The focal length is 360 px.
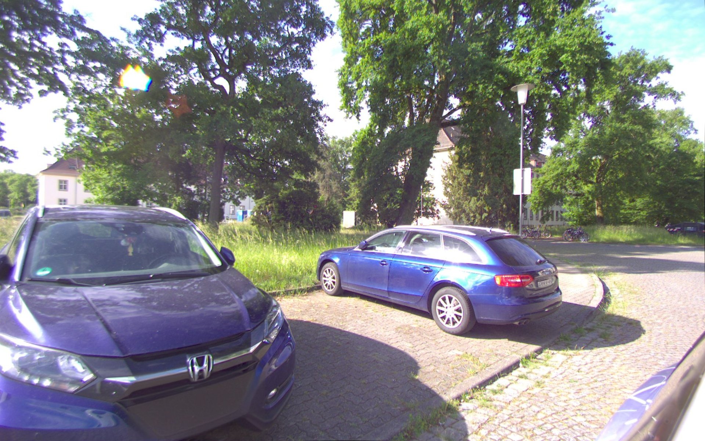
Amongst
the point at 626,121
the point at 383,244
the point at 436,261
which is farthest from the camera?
the point at 626,121

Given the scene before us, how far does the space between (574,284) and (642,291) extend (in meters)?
1.35

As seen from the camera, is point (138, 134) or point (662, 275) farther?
point (138, 134)

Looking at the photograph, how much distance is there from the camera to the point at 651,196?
5320 centimetres

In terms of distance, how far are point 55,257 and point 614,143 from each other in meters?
52.4

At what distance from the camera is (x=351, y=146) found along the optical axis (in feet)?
103

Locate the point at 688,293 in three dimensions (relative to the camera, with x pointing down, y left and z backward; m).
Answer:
(1.62, -7.49, -8.00)

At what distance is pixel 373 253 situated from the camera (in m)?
6.34

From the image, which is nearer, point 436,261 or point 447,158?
point 436,261

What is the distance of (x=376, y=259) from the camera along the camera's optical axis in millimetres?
6283

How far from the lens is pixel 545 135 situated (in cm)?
2618

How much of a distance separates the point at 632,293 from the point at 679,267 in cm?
639

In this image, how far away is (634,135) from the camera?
43.4m

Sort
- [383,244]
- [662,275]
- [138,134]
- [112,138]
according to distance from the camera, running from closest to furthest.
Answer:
[383,244], [662,275], [138,134], [112,138]

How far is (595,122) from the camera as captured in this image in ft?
173

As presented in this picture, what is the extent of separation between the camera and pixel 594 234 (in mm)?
34344

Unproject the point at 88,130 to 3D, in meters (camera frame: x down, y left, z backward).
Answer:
(-9.84, 30.92, -43.52)

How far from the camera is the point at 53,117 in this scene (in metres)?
41.3

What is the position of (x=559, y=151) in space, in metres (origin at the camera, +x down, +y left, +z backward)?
(-8.15, -27.56, -47.37)

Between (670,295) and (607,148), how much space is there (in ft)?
142

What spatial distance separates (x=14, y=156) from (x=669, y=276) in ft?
103

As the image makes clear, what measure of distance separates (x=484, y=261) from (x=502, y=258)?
24 cm

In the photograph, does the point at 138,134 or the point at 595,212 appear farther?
the point at 595,212
